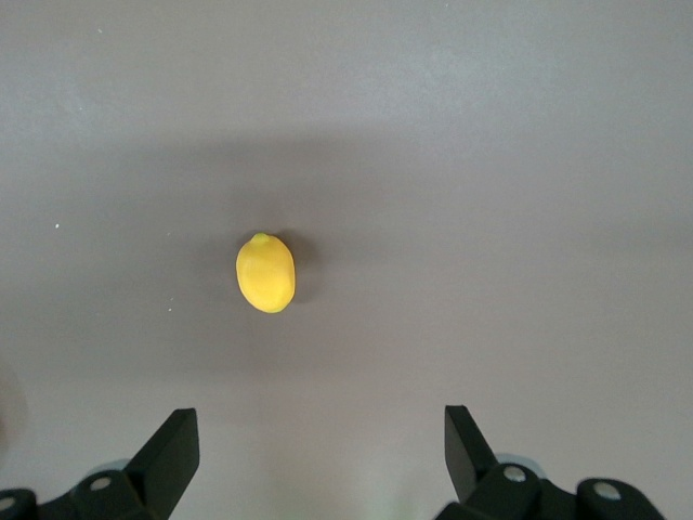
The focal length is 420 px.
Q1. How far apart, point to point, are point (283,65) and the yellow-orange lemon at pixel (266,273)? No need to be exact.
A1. ~213 millimetres

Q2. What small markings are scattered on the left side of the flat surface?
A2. A few tiny white specks are scattered there.

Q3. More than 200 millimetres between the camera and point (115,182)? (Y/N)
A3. Y

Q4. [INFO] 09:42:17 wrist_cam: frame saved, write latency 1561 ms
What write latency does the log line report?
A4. The log line reports a write latency of 1561 ms.

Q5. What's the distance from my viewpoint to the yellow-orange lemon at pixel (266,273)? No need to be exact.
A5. ~438 millimetres

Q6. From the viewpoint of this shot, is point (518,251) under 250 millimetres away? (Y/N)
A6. N

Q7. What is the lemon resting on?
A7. The lemon is resting on a plain, flat surface.

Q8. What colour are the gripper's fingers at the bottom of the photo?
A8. Black

